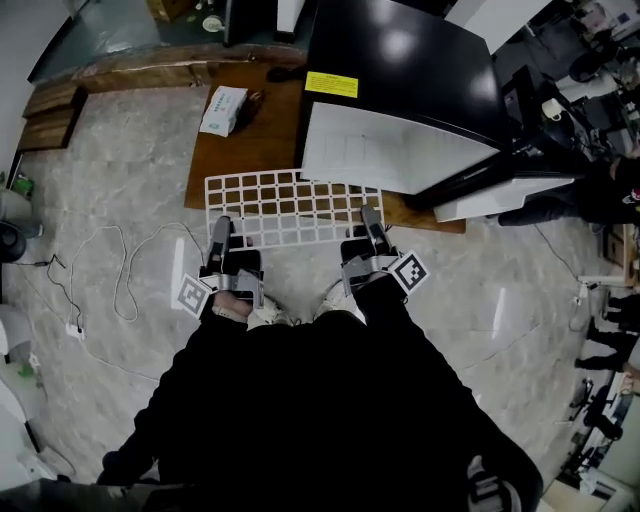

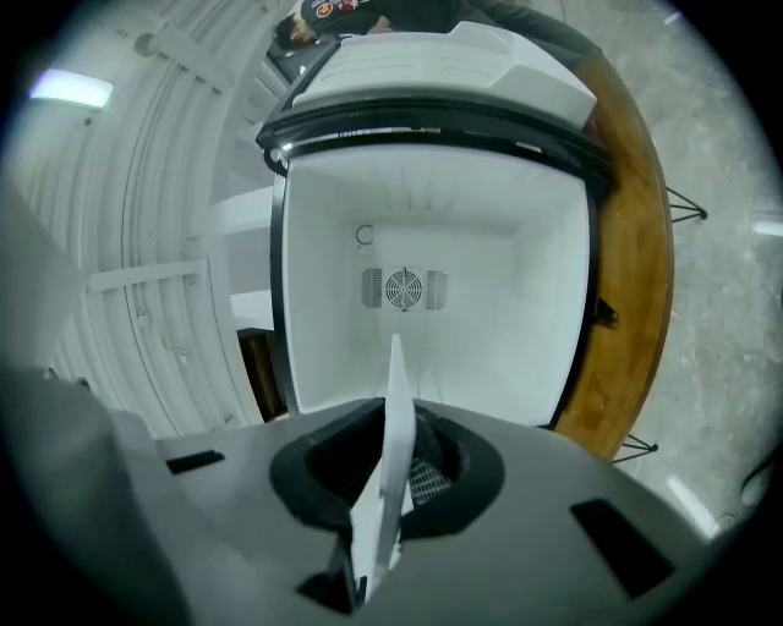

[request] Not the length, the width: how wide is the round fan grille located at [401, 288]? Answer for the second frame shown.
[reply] about 8.5 cm
